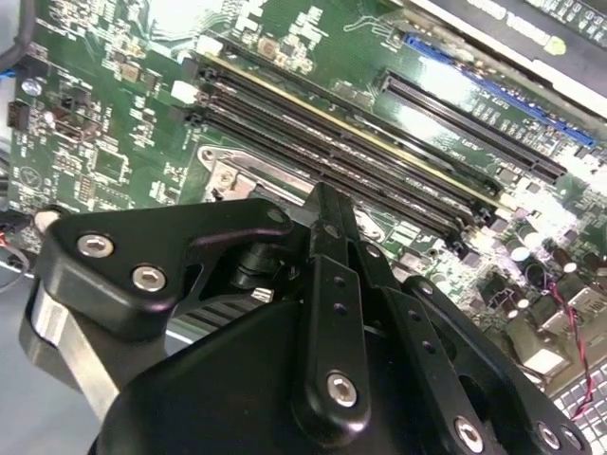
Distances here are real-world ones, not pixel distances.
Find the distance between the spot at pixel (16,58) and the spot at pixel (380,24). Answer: 15.1 centimeters
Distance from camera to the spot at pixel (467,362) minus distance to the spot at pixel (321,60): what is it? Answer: -5.8 centimeters
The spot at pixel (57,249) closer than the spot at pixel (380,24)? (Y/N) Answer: Y
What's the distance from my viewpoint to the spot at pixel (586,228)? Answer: 18.5 centimeters
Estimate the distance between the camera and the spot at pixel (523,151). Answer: 16.1 centimeters
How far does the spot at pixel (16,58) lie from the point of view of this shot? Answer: 15.4 centimeters
